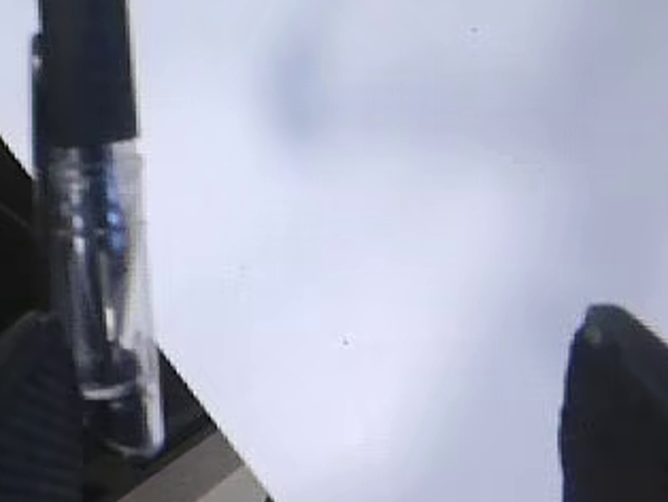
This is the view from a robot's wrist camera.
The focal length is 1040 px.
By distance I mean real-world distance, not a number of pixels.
Operator: What is the Euclidean distance between the spot at (207, 173) and the spot at (215, 194)? Roughly is fine.
Robot: 7 mm
Operator: Depth to the spot at (332, 328), please. Roughly is fine.
Robot: 333 mm
Operator: How far does the camera sit from the spot at (215, 194)? Roughly is fine.
Robot: 334 mm
Operator: How far does the camera sit from the spot at (207, 173)? Roughly is fine.
Robot: 334 mm
Operator: Find the depth of the spot at (262, 275). Roughly is fine.
Robot: 335 mm
Operator: the depth at the spot at (594, 37)? Roughly is fine.
Robot: 305 mm
Operator: What is the distance between the camera and the spot at (256, 67)? Roughly is fine.
Robot: 326 mm
